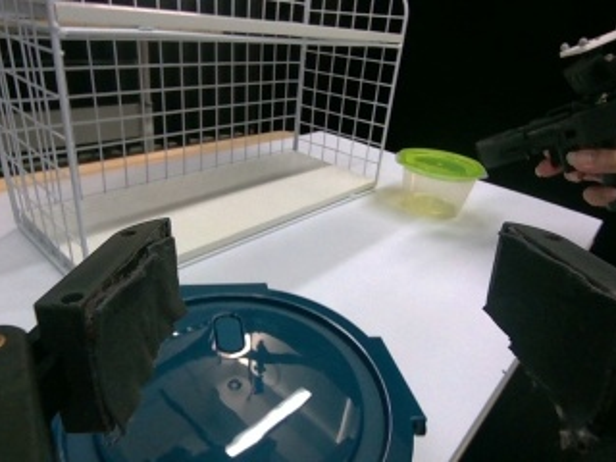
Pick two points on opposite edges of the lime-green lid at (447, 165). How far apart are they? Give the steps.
True span: about 10.7 cm
Endpoints: (397, 156), (486, 173)
Apparent span = sqrt((486 - 397)^2 + (173 - 156)^2) = 91 px
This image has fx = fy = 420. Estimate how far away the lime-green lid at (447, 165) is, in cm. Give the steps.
Distance from the camera = focal length * true span / apparent span = 420 * 10.7 / 91 = 49.4 cm
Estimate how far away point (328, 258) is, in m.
0.41
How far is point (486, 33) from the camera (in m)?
1.10
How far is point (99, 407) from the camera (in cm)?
7.1
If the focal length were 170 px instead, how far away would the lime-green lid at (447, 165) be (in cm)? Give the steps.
Distance from the camera = focal length * true span / apparent span = 170 * 10.7 / 91 = 20.0 cm
